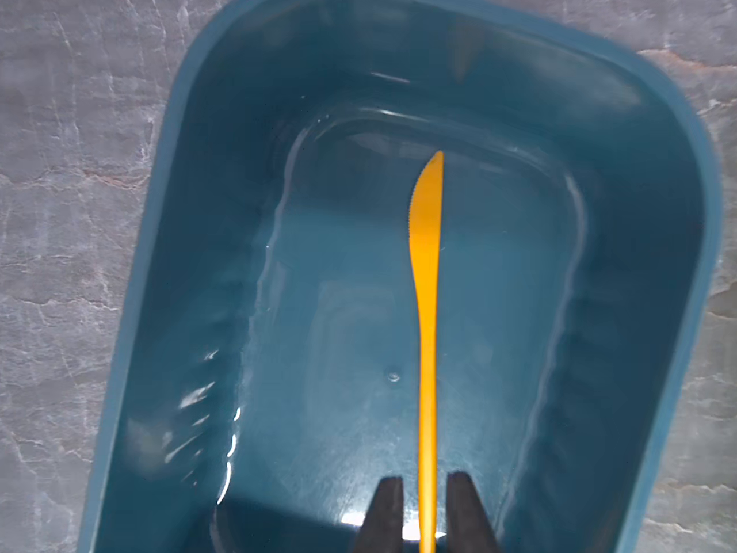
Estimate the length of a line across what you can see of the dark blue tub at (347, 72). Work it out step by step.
True size ≈ 16.3 cm
Opposite edges: (130, 281), (678, 395)
Apparent size = √((678 - 130)² + (395 - 281)²) = 560 px
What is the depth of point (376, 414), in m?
0.180
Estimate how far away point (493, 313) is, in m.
0.176
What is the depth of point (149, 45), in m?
0.174
